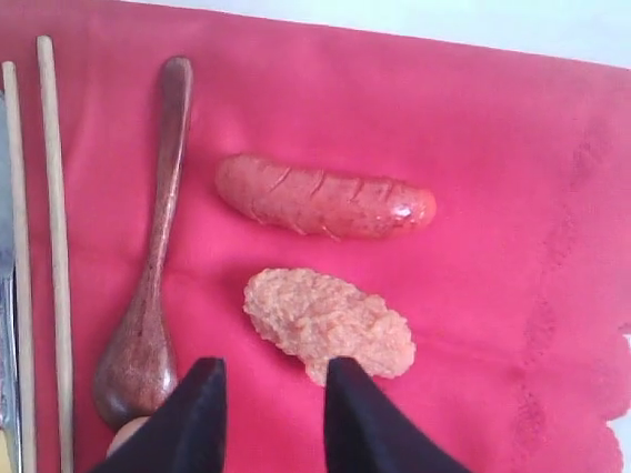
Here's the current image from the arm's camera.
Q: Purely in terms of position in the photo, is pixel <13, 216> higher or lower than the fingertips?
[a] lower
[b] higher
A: b
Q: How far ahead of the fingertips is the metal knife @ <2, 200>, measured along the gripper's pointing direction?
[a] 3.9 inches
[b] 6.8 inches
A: b
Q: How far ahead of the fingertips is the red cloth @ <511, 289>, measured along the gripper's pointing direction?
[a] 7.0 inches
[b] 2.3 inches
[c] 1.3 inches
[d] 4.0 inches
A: d
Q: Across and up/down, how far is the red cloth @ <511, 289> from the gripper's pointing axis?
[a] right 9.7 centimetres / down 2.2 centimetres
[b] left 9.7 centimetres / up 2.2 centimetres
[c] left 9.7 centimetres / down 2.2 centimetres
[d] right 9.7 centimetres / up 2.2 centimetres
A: a
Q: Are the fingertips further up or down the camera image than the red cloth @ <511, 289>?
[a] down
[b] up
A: a
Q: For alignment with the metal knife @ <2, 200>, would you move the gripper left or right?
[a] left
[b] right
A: a
